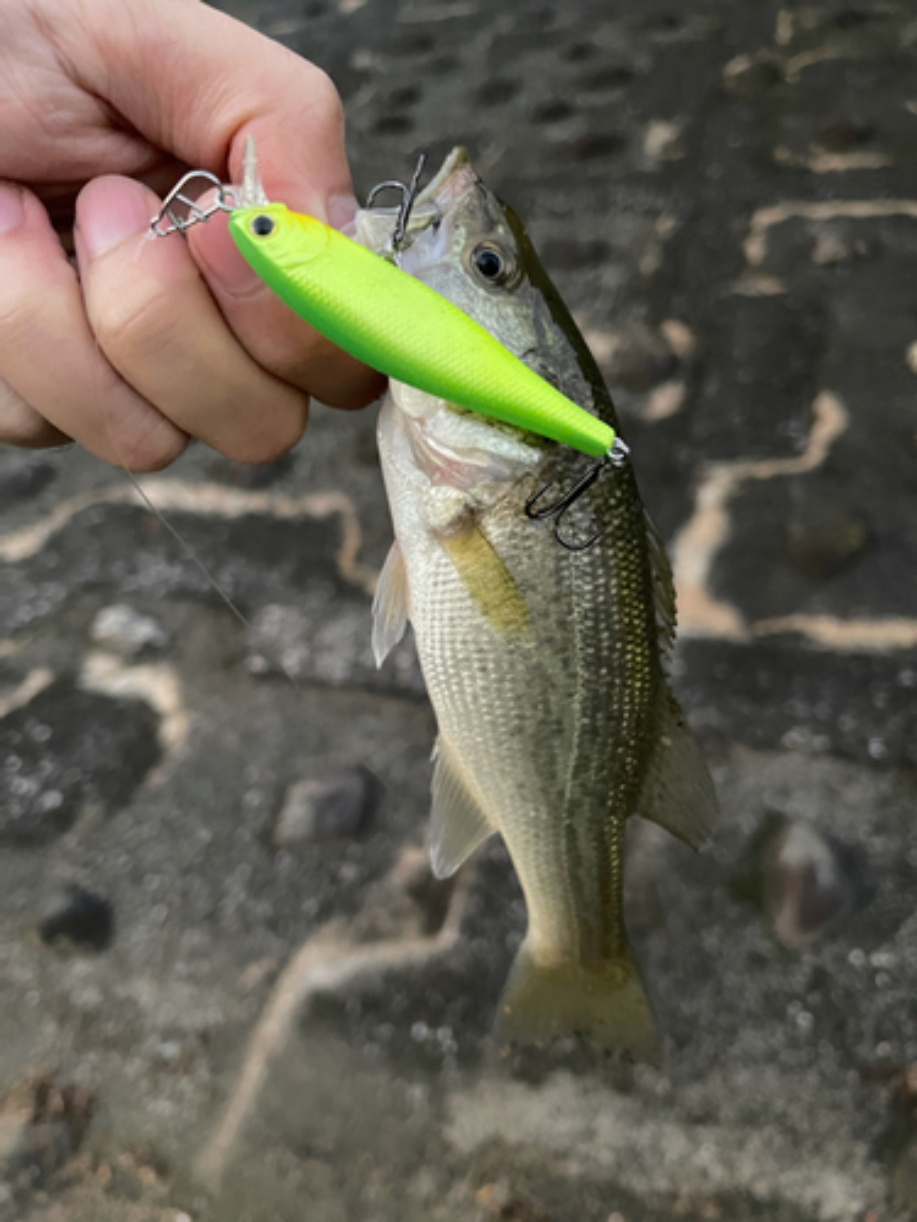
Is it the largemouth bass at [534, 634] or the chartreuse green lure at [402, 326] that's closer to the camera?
chartreuse green lure
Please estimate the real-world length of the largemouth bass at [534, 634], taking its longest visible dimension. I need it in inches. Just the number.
8.3
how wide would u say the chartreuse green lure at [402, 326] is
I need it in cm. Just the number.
1.7
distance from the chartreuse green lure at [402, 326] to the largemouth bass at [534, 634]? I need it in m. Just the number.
0.081
